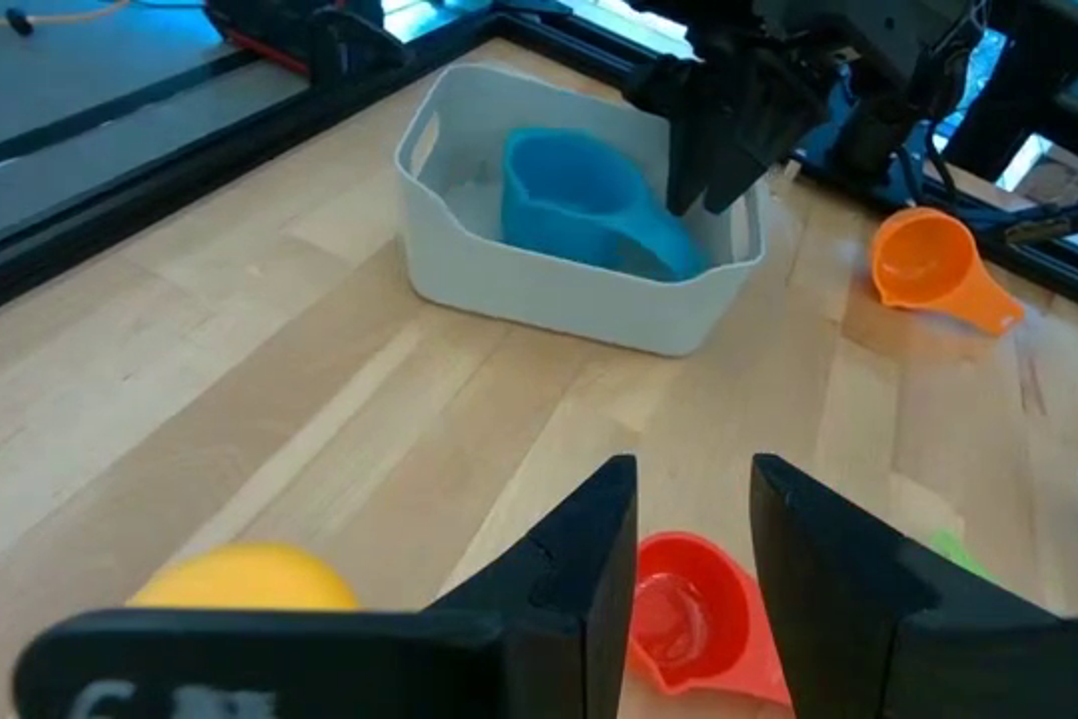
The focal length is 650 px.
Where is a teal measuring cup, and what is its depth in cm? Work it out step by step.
Pixel: (573, 190)
Opposite edges: (502, 179), (679, 220)
Apparent size = √((679 − 502)² + (220 − 179)²) = 182 px
Physical size ≈ 10.7 cm
Distance = focal length × physical size ÷ apparent size = 650 × 10.7 ÷ 182 = 38.2 cm
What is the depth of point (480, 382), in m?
0.340
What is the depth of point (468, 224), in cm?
41.7
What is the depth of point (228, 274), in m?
0.342
